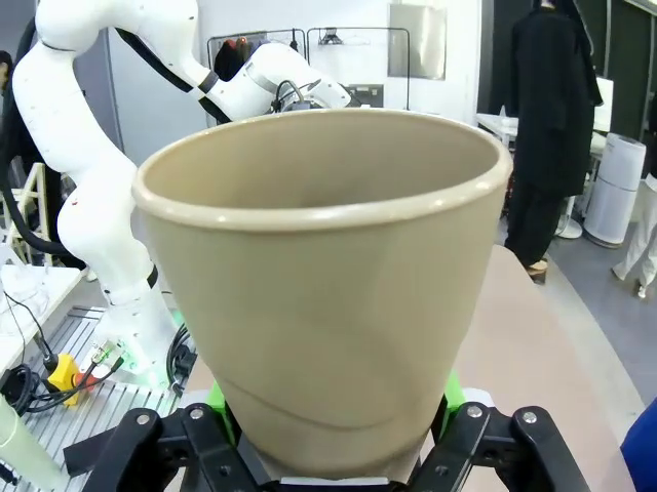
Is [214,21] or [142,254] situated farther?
[214,21]

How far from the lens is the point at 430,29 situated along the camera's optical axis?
3117 millimetres

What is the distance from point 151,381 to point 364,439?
26.91 inches

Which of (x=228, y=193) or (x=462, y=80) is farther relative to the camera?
(x=462, y=80)

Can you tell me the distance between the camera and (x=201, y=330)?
0.239ft

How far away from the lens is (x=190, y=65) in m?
0.563

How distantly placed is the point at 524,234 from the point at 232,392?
2276mm

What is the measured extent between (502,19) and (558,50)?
7.513 feet

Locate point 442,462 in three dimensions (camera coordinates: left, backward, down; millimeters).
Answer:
(-27, -79, 51)

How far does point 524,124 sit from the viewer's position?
1.747 m

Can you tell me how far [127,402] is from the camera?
597mm

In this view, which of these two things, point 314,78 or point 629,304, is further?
point 629,304

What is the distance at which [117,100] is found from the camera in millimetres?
3278

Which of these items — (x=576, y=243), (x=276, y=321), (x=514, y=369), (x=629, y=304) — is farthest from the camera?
(x=576, y=243)

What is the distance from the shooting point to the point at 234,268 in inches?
2.29

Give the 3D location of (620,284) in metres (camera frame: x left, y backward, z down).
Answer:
(-1.887, -1.946, 0.186)

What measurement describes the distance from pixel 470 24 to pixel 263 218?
13.348 feet

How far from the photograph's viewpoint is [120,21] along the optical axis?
432 millimetres

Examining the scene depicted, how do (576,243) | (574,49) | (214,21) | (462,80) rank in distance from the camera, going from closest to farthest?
(574,49), (576,243), (214,21), (462,80)

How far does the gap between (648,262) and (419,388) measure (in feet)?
8.526

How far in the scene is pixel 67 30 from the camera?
0.369m

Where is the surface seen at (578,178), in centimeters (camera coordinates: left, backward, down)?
(-128.3, -164.1, -40.7)

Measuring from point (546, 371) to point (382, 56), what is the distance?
3525mm
